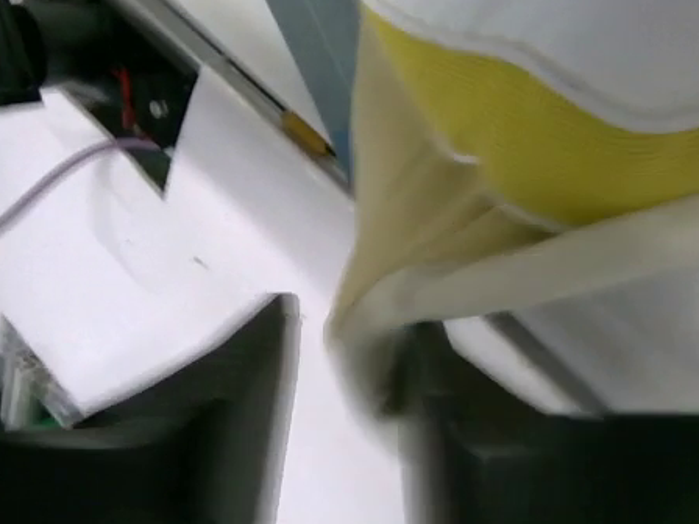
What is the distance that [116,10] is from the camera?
0.434 meters

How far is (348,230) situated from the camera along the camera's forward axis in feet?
1.266

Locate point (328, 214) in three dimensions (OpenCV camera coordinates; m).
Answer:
(-0.013, -0.031, 0.392)

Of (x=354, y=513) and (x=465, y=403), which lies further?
(x=354, y=513)

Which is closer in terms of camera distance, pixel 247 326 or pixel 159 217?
pixel 247 326

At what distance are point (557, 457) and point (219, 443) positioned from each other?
0.048m

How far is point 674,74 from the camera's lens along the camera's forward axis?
15.6 centimetres

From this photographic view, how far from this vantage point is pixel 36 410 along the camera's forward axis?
817mm

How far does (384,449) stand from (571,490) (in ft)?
1.413

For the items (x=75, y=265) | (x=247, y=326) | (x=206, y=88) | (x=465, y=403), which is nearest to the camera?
(x=465, y=403)

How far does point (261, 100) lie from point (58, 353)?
1.621 ft

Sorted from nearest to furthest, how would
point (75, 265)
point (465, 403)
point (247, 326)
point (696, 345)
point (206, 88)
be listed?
point (465, 403), point (247, 326), point (696, 345), point (206, 88), point (75, 265)

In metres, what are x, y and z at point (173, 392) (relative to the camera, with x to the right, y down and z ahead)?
(-0.025, 0.018, 0.088)

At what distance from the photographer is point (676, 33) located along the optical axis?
15.9 centimetres

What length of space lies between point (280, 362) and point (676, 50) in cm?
13.3

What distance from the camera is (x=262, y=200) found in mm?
424

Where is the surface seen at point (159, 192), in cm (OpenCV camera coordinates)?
(-15.2, -5.6, 49.2)

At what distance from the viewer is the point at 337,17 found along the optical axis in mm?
334

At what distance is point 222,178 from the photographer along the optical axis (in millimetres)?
440

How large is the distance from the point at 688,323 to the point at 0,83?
40.9 centimetres

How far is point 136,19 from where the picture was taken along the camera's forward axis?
0.427 metres

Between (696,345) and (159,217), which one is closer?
(696,345)

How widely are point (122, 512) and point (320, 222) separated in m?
0.348
